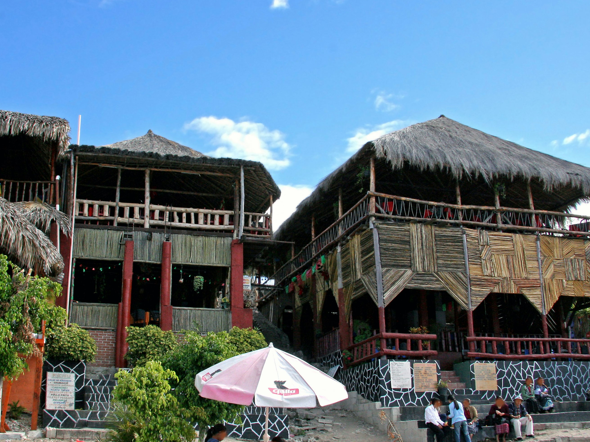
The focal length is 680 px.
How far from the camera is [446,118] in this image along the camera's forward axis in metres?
20.9

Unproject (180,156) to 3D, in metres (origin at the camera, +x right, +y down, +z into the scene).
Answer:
(-2.90, -1.63, 17.07)

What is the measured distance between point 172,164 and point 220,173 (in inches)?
51.0

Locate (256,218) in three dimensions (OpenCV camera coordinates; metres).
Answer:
(-1.12, -0.08, 19.83)

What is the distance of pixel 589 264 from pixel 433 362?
618cm

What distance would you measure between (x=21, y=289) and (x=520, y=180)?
13722 millimetres

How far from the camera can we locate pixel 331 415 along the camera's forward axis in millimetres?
14957

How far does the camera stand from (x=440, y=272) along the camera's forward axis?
55.1 feet

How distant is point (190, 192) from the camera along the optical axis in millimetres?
18025

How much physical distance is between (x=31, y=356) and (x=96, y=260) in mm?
4847

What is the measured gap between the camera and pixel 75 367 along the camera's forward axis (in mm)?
13565

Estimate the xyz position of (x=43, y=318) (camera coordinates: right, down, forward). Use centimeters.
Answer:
(-392, 151, 1040)

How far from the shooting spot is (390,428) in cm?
1179

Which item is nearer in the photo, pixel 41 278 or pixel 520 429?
pixel 41 278

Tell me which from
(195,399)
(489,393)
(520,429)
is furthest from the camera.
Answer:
(489,393)

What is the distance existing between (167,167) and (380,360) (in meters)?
7.35

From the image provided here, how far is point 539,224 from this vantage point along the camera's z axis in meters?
18.7

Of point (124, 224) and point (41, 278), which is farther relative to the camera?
point (124, 224)

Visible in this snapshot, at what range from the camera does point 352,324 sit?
17.8 m

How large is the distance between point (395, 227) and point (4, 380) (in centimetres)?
949

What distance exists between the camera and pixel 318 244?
20423 mm

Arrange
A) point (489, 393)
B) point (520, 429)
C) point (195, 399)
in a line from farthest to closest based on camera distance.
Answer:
point (489, 393), point (520, 429), point (195, 399)
